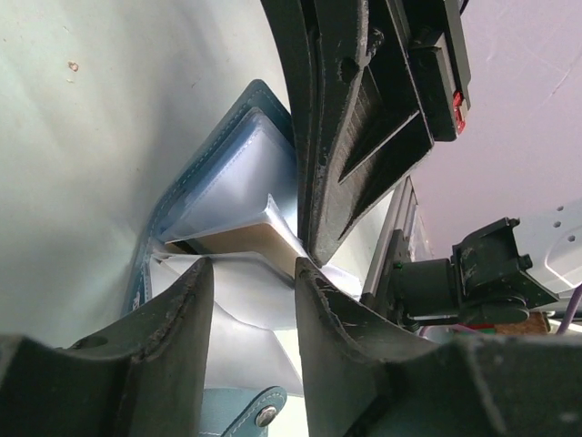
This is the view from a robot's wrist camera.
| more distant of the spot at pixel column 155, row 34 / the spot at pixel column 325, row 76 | spot at pixel column 155, row 34 |
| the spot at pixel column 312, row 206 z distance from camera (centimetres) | 16.8 |
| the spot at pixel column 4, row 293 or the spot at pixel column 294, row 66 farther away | spot at pixel column 294, row 66 |
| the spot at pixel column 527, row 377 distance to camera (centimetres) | 3.3 |
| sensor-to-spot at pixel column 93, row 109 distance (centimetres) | 14.9 |
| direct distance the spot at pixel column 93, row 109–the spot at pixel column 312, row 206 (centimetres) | 9.7 |
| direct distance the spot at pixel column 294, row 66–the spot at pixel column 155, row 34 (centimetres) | 7.9 |
